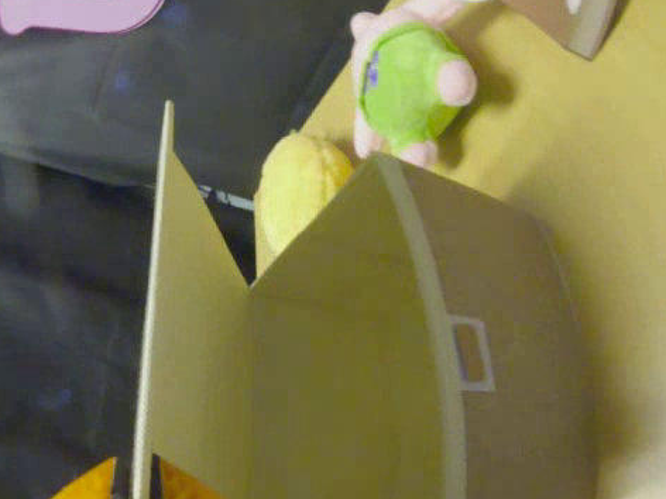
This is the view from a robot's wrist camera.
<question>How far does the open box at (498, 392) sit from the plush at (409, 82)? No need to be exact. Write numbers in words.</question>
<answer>thirty centimetres</answer>
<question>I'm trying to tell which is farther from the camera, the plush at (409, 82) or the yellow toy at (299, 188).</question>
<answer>the yellow toy</answer>
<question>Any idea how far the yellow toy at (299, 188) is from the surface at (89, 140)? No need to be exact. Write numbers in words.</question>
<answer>fifty-five centimetres</answer>
